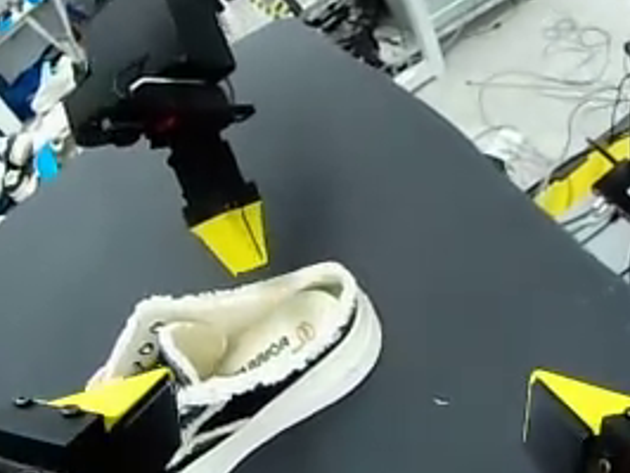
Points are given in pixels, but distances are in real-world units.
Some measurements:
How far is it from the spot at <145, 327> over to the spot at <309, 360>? 101mm
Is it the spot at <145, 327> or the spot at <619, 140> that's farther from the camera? the spot at <619, 140>
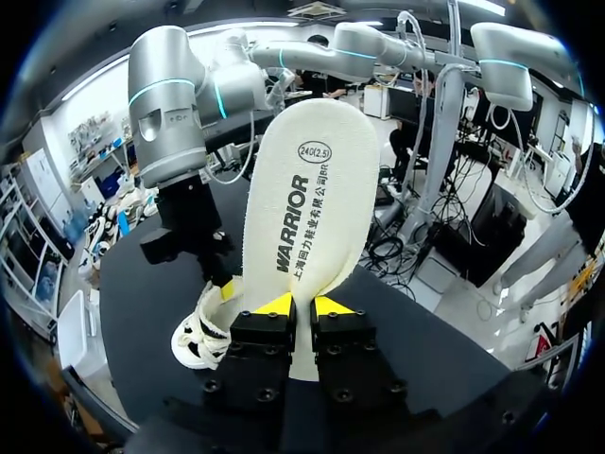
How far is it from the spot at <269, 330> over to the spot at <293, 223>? 56mm
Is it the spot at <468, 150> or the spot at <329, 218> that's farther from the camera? the spot at <468, 150>
